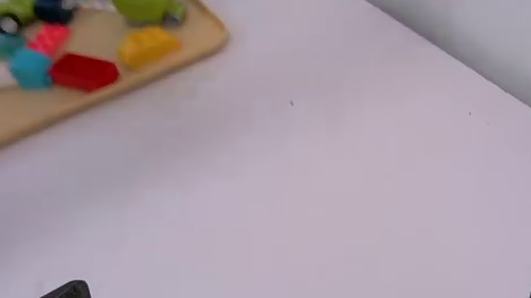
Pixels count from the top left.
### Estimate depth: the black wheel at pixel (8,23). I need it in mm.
Looks like 530 mm.

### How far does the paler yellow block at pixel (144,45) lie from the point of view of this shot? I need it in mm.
Maybe 486 mm.

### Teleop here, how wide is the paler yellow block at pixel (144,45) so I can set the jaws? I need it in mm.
Approximately 38 mm.

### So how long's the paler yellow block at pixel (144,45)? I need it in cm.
Around 6.0 cm, longest side.

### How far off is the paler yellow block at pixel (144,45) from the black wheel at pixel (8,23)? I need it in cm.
Somewhere around 19.0 cm.

